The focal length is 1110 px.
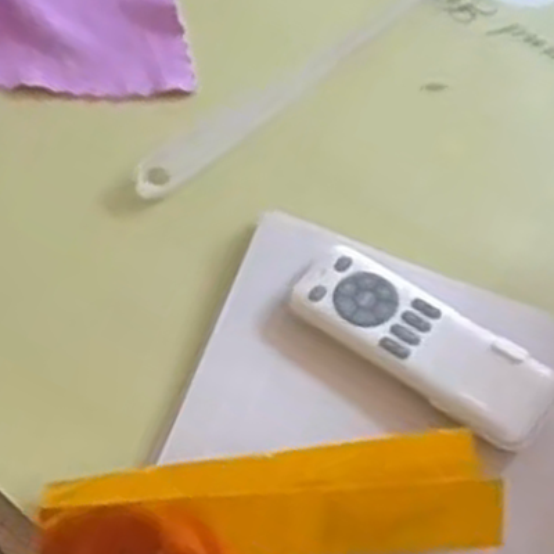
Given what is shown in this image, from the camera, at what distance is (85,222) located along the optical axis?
0.565 m

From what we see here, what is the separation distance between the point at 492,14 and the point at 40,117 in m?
0.277

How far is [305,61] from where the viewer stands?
2.128 feet

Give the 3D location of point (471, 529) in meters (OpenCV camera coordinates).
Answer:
(0.079, 0.103, 0.461)

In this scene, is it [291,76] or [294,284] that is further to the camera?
[291,76]

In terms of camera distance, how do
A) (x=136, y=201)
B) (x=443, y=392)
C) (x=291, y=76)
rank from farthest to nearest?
1. (x=291, y=76)
2. (x=136, y=201)
3. (x=443, y=392)

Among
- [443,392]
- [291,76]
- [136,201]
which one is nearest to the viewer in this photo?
[443,392]

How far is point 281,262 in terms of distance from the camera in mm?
550

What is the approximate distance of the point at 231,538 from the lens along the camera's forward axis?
456 mm

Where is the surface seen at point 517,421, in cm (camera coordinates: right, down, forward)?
(10.7, 6.6, 51.3)

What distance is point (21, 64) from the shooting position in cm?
62.3

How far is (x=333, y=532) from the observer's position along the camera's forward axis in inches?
17.97

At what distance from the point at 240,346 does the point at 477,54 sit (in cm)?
25.0

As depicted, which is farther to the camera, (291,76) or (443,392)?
(291,76)

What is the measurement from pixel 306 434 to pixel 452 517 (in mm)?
77

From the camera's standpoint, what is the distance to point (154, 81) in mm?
626

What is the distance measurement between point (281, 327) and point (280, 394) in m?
0.034

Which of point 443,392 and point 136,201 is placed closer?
point 443,392

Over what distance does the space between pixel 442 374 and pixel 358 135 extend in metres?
0.162

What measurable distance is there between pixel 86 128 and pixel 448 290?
211 millimetres

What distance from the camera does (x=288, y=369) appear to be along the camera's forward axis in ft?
1.713

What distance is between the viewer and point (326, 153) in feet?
1.999

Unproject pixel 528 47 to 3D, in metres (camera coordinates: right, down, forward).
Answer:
(0.145, -0.133, 0.676)
